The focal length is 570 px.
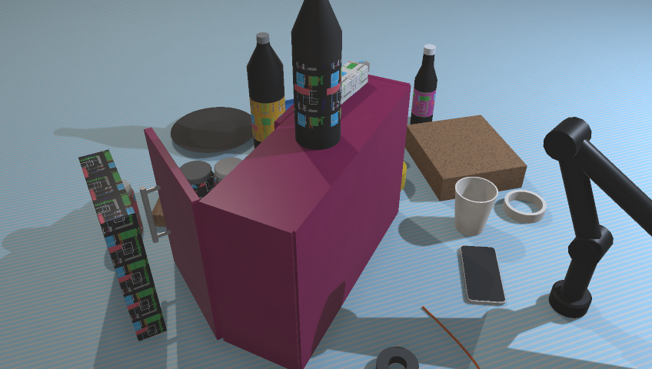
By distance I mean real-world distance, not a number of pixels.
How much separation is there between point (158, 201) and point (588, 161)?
34.68 inches

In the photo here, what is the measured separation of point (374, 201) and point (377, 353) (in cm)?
28.0

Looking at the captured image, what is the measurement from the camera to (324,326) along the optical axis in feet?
3.365

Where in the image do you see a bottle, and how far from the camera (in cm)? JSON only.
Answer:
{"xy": [424, 88], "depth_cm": 150.7}

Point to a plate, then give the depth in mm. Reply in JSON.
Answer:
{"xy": [212, 130], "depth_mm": 1575}

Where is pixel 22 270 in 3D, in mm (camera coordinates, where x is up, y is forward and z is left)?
(-174, 1165, 617)

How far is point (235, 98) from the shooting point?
1722 mm

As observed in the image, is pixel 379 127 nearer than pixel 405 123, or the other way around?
pixel 379 127

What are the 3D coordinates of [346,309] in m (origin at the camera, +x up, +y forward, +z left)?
(-0.236, 1.084, -0.039)

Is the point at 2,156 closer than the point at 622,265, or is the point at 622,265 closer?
the point at 622,265

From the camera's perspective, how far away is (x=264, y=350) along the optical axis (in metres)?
0.983

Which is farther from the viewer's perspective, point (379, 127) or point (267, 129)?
point (267, 129)

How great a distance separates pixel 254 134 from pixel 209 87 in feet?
1.315

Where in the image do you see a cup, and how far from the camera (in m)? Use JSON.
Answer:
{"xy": [471, 211], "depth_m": 1.190}

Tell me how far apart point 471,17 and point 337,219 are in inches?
62.16

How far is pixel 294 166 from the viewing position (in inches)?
35.37

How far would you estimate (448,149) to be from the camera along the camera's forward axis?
1390 millimetres

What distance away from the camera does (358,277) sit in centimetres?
114.7

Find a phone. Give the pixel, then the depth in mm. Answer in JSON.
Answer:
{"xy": [482, 275], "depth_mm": 1141}

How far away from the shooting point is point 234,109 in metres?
1.635

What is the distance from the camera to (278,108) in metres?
1.413
